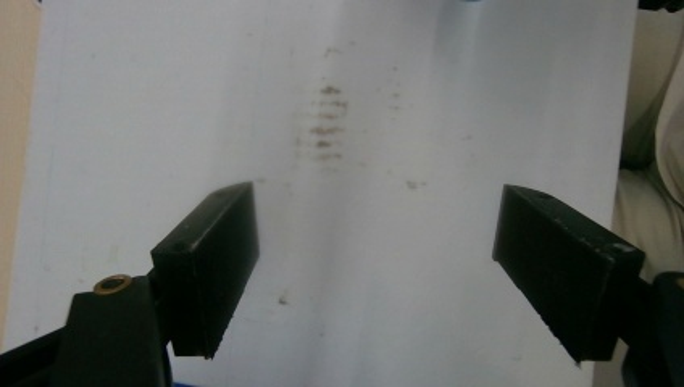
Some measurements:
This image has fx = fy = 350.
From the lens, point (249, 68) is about 30 centimetres away.
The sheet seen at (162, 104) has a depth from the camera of 30 centimetres.
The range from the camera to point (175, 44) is 30 centimetres.
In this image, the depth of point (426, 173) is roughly 29 centimetres.
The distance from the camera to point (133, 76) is 30 centimetres.
